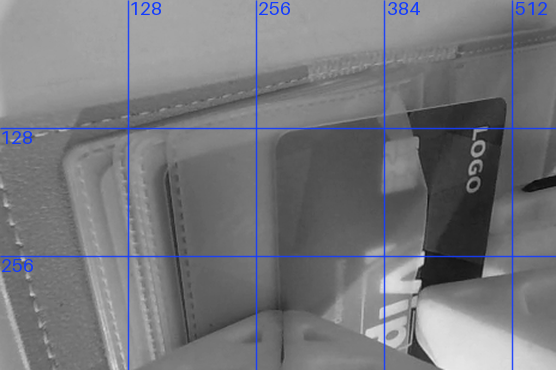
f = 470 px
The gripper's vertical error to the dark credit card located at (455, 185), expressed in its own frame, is 2.1 cm up.
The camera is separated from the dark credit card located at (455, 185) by 10.5 cm.
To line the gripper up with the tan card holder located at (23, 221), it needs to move 3.8 cm to the left.
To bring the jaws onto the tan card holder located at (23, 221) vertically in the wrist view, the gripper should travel 3.4 cm up.
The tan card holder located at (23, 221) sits 6.8 cm from the camera.
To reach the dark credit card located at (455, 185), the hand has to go right.
